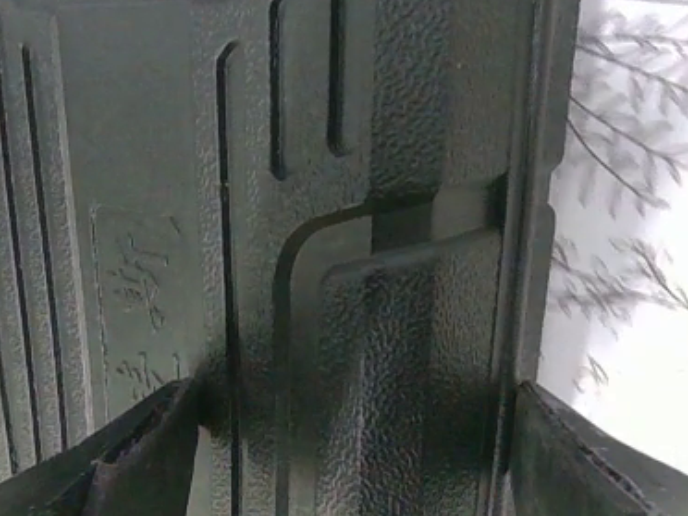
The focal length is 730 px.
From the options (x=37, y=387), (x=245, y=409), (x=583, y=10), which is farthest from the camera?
(x=37, y=387)

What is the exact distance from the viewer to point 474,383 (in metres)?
0.12

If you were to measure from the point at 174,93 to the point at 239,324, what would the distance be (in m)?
0.04

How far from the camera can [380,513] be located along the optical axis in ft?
0.39

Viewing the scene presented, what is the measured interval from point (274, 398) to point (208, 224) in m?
0.04

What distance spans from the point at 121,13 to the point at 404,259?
79mm

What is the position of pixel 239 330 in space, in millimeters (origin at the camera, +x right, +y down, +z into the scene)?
(-19, 14, 135)

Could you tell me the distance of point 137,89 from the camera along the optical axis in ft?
0.48

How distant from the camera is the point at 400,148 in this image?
11.1 cm

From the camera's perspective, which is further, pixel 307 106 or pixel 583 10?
pixel 583 10

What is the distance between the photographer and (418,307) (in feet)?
0.38

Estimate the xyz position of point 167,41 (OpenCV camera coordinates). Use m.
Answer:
(-0.033, -0.040, 0.139)

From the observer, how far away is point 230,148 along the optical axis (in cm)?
13.1

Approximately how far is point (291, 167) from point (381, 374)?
1.47 inches

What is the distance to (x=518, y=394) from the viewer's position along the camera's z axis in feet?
0.43

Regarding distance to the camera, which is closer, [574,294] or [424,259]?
[424,259]

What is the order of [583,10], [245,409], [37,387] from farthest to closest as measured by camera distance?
[37,387], [583,10], [245,409]

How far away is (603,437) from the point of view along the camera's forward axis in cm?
10.6

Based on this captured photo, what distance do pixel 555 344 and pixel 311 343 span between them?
0.08 metres

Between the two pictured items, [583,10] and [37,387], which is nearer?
[583,10]

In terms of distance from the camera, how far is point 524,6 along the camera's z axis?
11.9 cm

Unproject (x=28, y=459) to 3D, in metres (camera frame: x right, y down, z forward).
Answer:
(-0.084, 0.054, 0.191)

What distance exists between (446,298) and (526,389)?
0.03 meters
